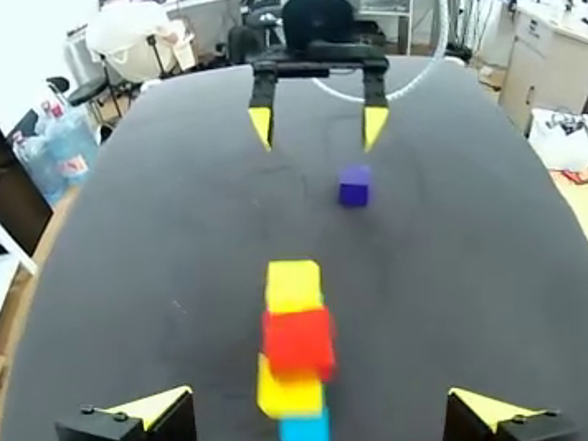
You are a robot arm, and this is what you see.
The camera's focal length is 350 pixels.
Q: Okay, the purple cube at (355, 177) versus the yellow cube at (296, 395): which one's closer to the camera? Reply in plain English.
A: The yellow cube, by the look of it.
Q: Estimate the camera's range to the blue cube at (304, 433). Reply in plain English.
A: About 0.213 meters.
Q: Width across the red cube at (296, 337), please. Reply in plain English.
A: Around 0.032 meters, I'd say.
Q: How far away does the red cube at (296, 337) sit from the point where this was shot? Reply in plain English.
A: Around 0.160 meters.
